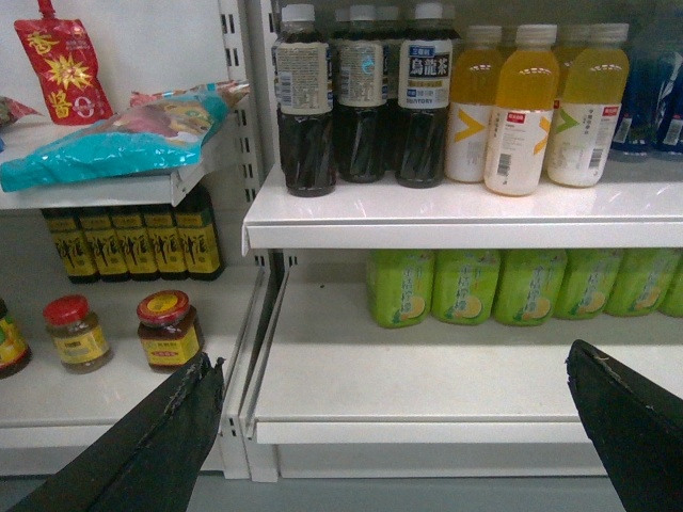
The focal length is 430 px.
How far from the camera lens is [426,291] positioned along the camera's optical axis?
707 millimetres

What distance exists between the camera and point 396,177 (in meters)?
0.585

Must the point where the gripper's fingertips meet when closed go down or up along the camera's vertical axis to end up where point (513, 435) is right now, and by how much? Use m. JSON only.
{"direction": "down", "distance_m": 0.212}

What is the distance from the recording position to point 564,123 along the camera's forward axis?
20.98 inches

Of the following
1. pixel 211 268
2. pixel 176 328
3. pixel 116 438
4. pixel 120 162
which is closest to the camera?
pixel 116 438

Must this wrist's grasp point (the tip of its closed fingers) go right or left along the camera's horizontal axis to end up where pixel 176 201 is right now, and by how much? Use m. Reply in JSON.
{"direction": "left", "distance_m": 0.190}

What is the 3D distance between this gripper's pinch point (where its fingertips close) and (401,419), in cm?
52.2

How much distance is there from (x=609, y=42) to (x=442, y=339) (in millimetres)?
462

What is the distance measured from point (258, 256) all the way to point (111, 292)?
0.290m

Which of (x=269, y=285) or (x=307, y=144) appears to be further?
(x=269, y=285)

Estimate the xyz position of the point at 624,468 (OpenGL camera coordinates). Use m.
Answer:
(0.054, -0.040, -0.082)

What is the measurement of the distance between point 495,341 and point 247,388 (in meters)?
0.401

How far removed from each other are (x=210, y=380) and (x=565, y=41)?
23.23 inches

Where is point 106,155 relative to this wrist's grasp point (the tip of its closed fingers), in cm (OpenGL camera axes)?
(-24.7, 13.0, -32.7)

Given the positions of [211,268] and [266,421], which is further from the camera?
[211,268]

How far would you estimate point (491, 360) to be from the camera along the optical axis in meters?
0.663

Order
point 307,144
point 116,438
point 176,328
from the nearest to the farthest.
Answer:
1. point 116,438
2. point 307,144
3. point 176,328

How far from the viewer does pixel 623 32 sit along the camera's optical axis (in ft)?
1.589

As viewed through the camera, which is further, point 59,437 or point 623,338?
point 623,338

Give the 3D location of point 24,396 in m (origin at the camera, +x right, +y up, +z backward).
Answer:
(-0.465, -0.195, -0.620)

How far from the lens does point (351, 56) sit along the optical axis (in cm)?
51.4

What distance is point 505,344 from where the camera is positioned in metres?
0.693

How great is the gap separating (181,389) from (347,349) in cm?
62.2

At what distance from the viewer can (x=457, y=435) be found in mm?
576

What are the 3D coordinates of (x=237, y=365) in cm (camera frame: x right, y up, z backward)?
(-17.2, -16.3, -67.9)

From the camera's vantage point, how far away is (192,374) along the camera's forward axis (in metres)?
0.087

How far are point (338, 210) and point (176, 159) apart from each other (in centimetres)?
18.6
